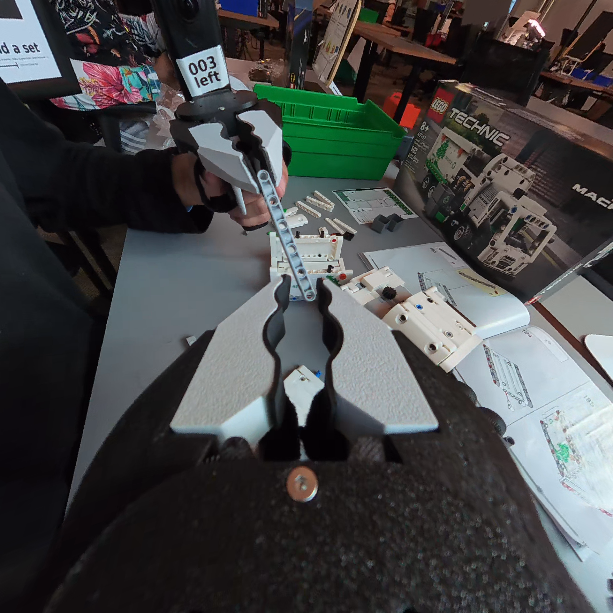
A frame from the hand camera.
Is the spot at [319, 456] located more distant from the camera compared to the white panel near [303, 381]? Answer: No.
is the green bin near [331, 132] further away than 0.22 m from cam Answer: Yes.
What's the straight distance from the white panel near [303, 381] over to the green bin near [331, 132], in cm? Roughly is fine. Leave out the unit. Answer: 46
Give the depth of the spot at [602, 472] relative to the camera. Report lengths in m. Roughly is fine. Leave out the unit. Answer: 0.26
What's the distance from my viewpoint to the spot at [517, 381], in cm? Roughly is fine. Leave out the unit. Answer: 30
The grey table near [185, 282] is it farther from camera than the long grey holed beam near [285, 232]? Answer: Yes.
